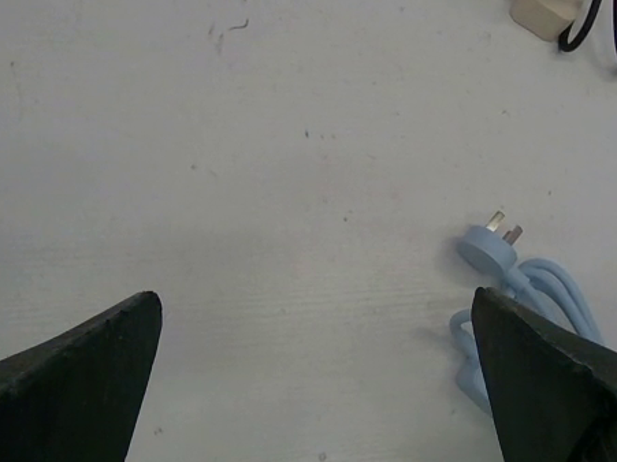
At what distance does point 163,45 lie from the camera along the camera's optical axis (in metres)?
0.351

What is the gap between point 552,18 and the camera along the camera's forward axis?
40.3 cm

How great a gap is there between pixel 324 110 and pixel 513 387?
0.277 m

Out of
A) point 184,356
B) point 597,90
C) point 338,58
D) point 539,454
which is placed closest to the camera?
point 539,454

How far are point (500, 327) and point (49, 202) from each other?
273 mm

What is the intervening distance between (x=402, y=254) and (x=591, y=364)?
0.259m

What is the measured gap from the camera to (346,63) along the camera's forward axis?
14.81 inches

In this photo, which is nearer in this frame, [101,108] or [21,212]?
[21,212]

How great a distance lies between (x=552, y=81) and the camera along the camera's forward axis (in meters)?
0.412

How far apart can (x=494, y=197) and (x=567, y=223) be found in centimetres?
6.1

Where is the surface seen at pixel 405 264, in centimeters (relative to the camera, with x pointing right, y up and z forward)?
(6.4, -2.2, 34.8)

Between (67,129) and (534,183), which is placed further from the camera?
(534,183)

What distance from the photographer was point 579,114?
410 millimetres

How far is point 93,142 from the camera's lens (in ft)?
1.072

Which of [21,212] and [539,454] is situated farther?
[21,212]

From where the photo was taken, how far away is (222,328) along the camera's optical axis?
315 millimetres

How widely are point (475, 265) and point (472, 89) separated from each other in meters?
0.138

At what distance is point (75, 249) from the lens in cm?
31.0

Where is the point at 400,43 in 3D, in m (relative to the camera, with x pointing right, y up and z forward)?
(0.069, 0.141, 0.391)

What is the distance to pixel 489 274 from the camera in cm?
35.2

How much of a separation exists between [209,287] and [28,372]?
0.226 metres

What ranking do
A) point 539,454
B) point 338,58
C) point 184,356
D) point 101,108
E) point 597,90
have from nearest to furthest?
point 539,454 → point 184,356 → point 101,108 → point 338,58 → point 597,90

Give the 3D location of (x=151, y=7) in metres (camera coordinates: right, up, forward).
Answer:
(-0.105, 0.149, 0.356)
